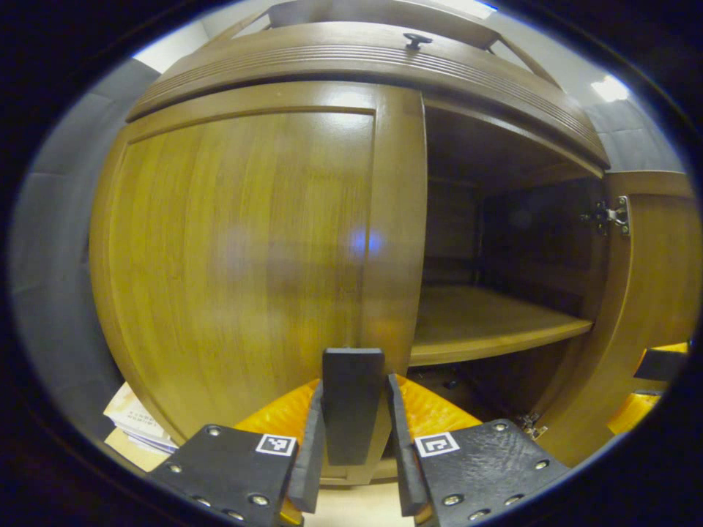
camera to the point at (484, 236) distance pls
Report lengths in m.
0.513 m

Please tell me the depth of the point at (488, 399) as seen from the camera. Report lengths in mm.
380 mm

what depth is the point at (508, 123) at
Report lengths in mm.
148 mm

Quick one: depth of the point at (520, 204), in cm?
37.0 cm

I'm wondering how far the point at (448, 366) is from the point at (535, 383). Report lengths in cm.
33.3 cm

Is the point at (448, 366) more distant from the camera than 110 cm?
nope

